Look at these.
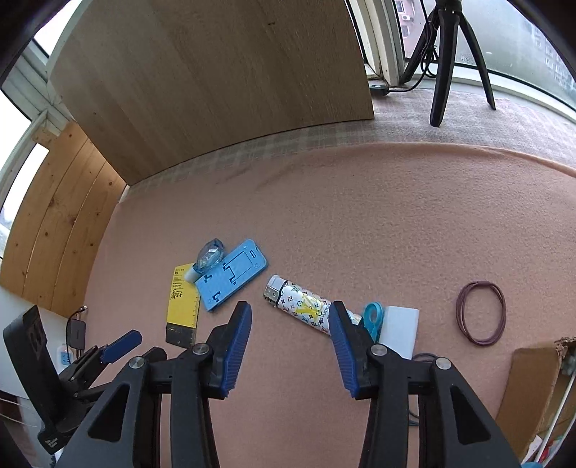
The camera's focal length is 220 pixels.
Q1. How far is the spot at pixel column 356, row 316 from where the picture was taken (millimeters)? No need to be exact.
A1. Its depth is about 154 mm.

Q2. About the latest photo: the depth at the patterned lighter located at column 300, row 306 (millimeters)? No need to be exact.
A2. Approximately 168 mm.

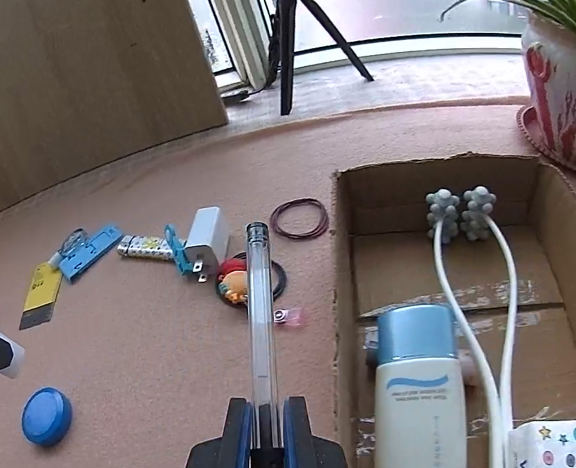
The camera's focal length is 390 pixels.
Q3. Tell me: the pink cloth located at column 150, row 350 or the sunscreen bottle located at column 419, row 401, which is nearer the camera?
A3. That's the sunscreen bottle.

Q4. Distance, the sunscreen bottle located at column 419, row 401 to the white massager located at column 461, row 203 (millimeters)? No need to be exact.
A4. I'd say 164 mm.

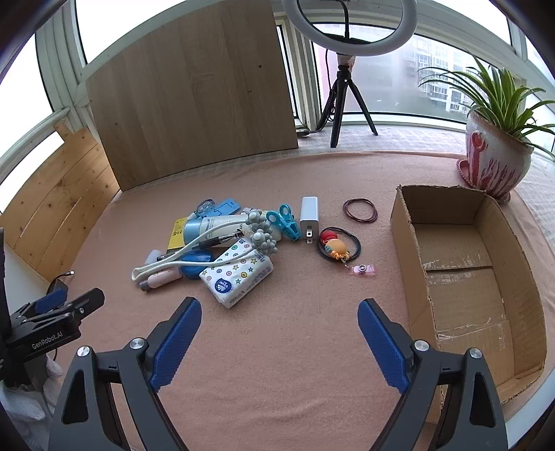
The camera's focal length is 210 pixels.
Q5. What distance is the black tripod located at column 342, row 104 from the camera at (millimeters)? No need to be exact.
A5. 386 mm from the camera.

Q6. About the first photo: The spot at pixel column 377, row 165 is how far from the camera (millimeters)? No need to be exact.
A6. Estimated at 202 mm.

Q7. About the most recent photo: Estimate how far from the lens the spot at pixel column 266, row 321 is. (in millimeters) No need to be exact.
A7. I'd say 223 mm.

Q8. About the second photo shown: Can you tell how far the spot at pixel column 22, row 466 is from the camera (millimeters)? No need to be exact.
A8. That's 223 mm.

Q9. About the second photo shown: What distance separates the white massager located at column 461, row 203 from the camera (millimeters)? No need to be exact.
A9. Somewhere near 276 mm.

